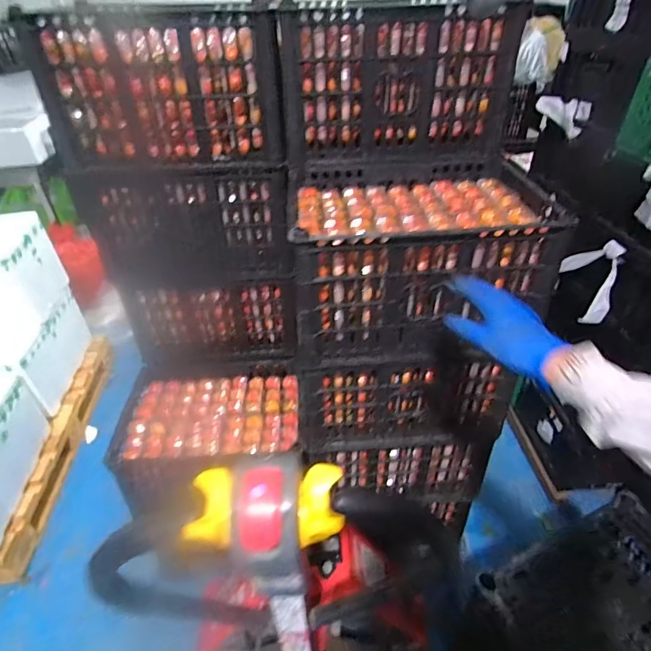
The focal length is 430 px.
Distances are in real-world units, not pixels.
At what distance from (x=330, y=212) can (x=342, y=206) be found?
3.1 centimetres

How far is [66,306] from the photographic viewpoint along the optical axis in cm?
183.1

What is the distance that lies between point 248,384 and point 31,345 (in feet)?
3.189

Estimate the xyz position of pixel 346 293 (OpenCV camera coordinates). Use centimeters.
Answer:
(3.9, -5.8, 76.8)

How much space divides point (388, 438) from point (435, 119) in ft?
2.363

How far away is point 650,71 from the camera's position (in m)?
0.925

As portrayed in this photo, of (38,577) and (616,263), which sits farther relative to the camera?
(38,577)

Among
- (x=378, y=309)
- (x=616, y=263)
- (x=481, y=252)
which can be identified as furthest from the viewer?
(x=616, y=263)

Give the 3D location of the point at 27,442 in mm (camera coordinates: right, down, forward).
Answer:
(-1056, 417, 1513)

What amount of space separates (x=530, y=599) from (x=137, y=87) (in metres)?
1.299

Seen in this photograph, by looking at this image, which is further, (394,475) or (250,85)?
(394,475)

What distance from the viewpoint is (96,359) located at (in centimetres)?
205.8

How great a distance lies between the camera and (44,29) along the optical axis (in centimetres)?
76.2

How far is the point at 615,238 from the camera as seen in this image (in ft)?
3.502

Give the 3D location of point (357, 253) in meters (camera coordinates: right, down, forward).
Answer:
(0.053, -0.119, 0.711)

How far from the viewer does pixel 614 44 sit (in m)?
1.032

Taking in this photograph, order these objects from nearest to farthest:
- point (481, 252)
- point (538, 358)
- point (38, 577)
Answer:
point (538, 358) → point (481, 252) → point (38, 577)

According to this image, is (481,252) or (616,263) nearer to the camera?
(481,252)

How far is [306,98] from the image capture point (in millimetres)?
855

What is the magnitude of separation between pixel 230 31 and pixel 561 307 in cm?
107.7

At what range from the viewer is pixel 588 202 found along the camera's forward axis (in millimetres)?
1167

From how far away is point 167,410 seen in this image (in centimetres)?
112.2

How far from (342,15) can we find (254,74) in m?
0.189
